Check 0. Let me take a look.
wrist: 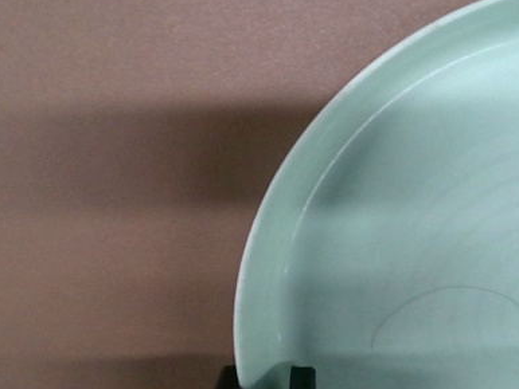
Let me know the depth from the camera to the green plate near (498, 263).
146 millimeters.
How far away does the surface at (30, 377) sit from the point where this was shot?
160 millimeters.
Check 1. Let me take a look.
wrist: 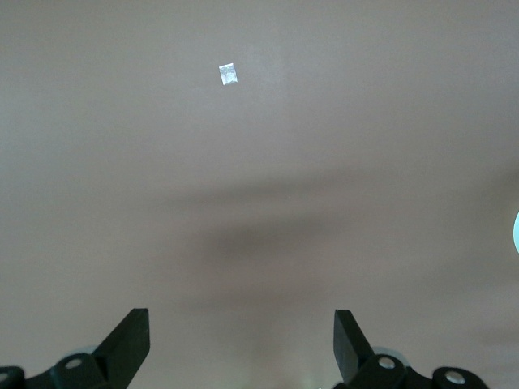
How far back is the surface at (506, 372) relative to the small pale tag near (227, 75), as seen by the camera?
149 millimeters.
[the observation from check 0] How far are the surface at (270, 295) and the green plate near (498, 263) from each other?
67 millimeters.
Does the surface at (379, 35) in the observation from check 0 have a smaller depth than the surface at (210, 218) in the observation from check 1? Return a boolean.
True
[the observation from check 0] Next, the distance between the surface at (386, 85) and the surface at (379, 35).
13 millimeters.
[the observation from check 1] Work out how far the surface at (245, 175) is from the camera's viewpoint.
537 millimeters.
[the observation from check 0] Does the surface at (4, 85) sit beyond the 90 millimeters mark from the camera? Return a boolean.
True
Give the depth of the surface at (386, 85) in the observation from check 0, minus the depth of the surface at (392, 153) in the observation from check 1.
-399 millimeters.
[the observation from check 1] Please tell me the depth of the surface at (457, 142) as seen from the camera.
528 millimeters.
